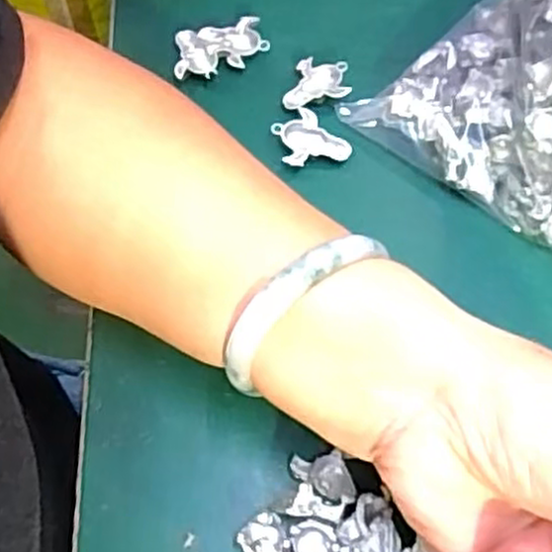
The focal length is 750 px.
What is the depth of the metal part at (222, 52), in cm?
37.3
